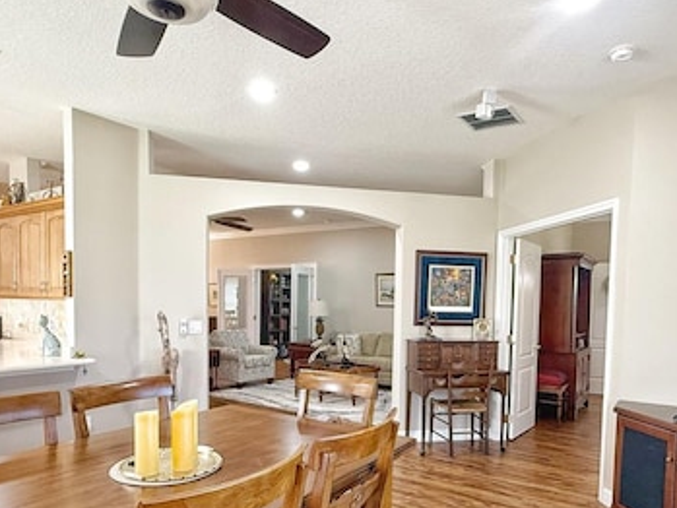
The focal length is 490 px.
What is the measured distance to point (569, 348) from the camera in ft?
19.5

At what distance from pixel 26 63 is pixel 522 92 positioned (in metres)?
3.15

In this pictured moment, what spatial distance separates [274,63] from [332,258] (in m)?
6.40

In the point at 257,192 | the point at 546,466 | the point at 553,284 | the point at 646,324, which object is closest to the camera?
the point at 646,324

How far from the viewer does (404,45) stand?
2959mm

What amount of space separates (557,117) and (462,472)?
2.94 meters

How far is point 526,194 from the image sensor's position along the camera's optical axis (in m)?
4.66

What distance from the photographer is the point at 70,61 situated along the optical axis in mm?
3225

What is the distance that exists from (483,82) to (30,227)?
375 cm

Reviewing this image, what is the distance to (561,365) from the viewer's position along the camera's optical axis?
19.6 ft

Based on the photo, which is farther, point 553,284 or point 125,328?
point 553,284

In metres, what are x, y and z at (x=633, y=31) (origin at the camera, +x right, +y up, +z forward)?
(1.52, 1.10, 2.69)

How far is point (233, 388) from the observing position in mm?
7442

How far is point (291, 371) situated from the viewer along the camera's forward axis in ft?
27.9

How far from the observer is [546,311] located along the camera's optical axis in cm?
606

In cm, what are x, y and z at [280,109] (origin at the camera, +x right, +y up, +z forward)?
(-43, 104, 396)

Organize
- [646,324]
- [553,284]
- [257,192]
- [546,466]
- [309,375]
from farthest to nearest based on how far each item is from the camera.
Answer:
[553,284] → [257,192] → [546,466] → [646,324] → [309,375]

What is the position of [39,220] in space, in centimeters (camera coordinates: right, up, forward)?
(-244, 23, 422)

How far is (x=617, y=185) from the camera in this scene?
343 centimetres

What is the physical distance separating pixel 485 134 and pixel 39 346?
4368 millimetres

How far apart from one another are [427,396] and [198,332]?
225cm

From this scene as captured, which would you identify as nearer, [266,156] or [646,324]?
[646,324]

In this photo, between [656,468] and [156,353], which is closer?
[656,468]
